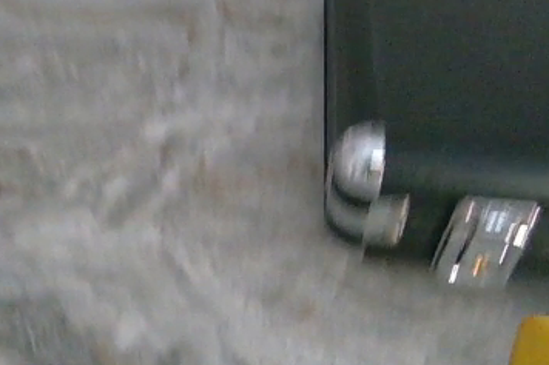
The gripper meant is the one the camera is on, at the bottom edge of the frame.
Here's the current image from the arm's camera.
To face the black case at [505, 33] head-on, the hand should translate 4.7 in right and 0.1 in up.
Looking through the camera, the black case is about 9.3 in away.
